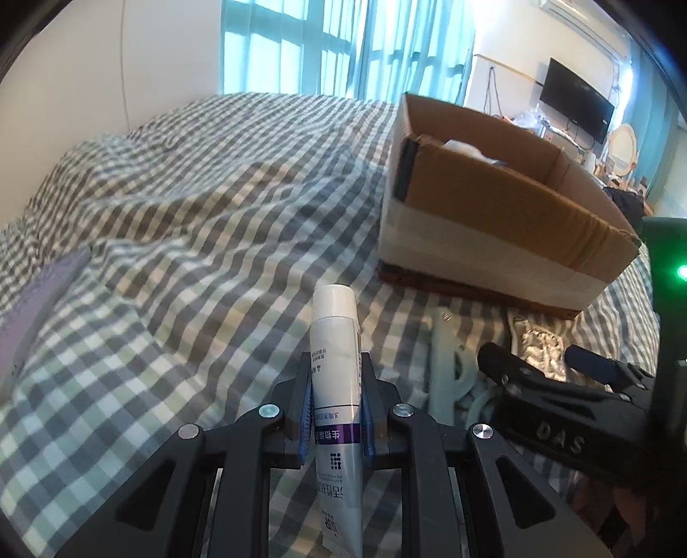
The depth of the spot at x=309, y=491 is 9.5 cm.
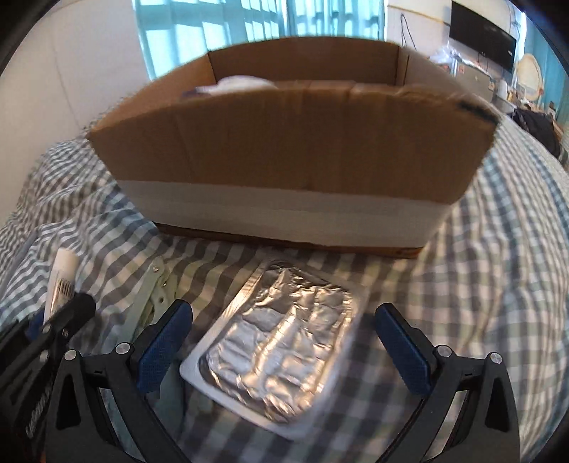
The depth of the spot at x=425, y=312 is 10.3 cm.
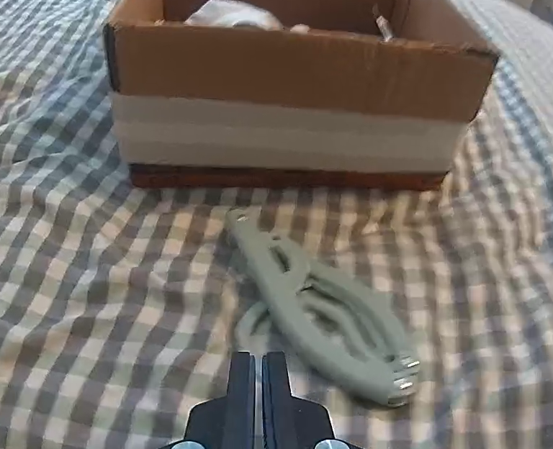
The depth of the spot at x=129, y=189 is 25.8 cm.
